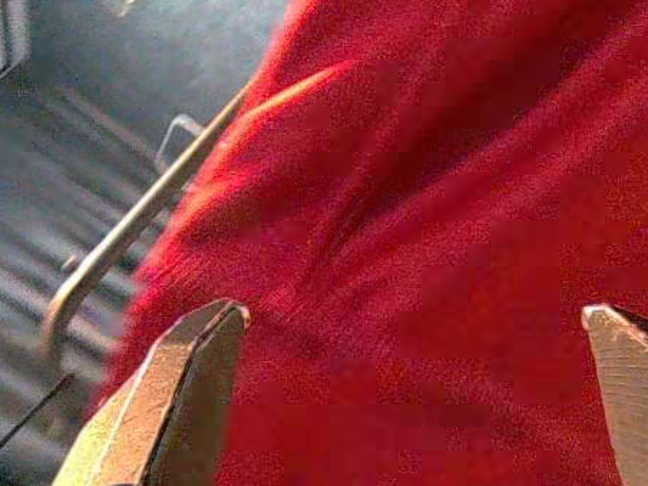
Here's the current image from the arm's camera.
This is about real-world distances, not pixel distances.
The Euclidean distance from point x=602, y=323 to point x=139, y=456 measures 3 inches.
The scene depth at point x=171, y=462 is 3 inches.
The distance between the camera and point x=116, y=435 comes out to 3 inches.
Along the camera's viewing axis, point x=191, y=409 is 3 inches out.
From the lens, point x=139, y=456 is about 3 inches away.
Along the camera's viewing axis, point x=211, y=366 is 4 inches out.
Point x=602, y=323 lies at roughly 4 inches from the camera.
